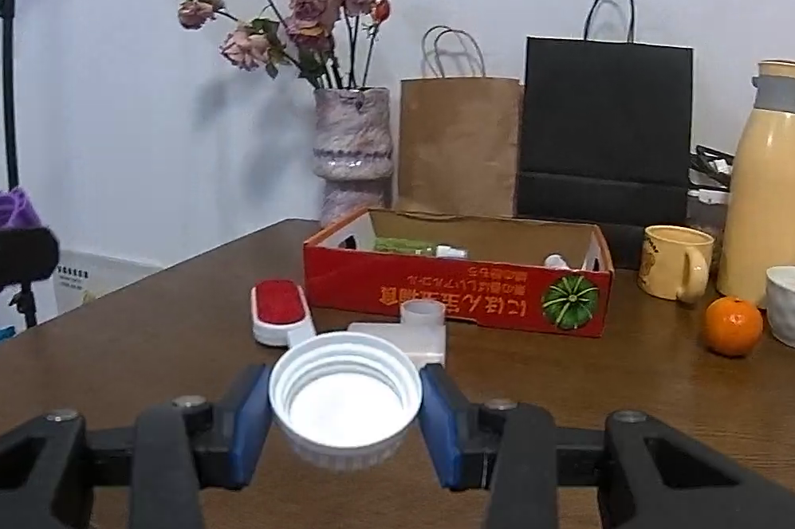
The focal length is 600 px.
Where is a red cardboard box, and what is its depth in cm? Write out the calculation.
Location: (505, 286)
Edge pixels: (303, 250), (612, 283)
Size in pixels = √((612 − 303)² + (283 − 250)²) = 311 px
Physical size ≈ 32.6 cm
Depth = focal length × physical size ÷ size in pixels = 600 × 32.6 ÷ 311 = 62.9 cm
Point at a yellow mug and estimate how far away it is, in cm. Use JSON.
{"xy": [678, 253], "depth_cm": 64.7}
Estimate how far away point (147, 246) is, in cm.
133.2
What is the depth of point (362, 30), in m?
1.00
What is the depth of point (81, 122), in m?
1.34
